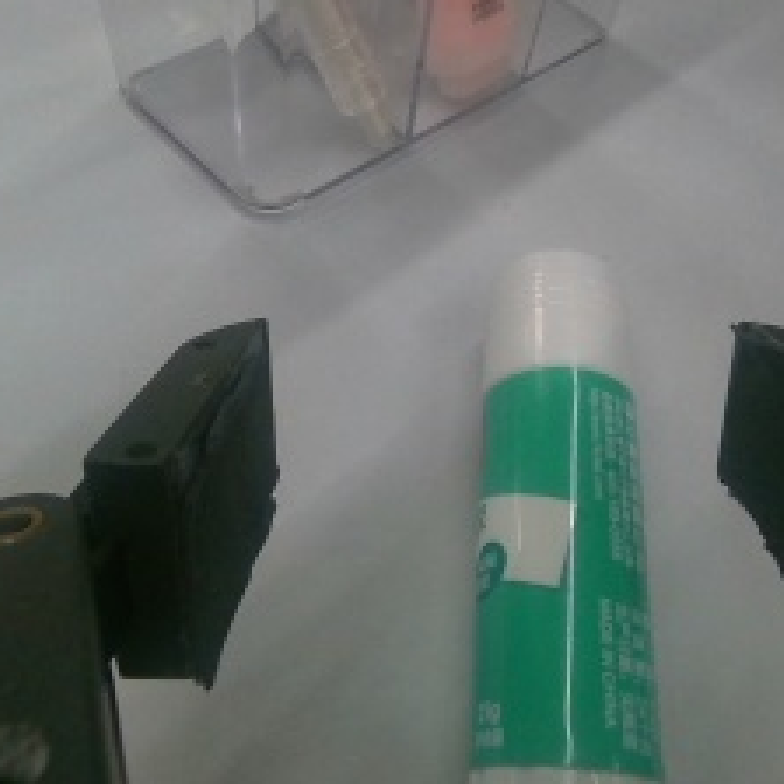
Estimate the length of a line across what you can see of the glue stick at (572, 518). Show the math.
Physical size ≈ 2.3 cm
Opposite edges: (481, 518), (642, 518)
Size in pixels = 642 − 481 = 161 px
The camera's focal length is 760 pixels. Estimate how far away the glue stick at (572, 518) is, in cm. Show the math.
Depth = focal length × physical size / size in pixels = 760 × 2.3 / 161 = 10.9 cm
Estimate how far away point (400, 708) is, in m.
0.112
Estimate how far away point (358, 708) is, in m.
0.111
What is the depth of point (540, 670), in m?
0.096
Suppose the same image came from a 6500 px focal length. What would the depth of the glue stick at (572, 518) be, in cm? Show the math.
Depth = focal length × physical size / size in pixels = 6500 × 2.3 / 161 = 92.9 cm
